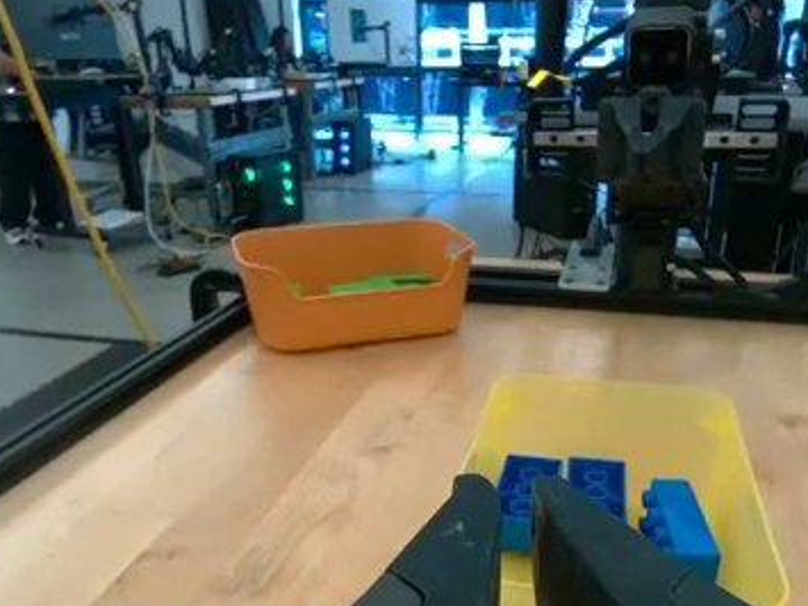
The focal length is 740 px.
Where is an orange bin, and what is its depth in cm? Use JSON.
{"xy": [301, 258], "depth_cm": 70.5}
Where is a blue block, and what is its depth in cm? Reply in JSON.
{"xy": [677, 527], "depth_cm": 33.7}
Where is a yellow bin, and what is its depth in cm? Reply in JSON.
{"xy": [652, 424], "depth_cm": 40.7}
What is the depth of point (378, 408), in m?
0.533
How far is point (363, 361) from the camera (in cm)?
61.6
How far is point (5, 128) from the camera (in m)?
4.190
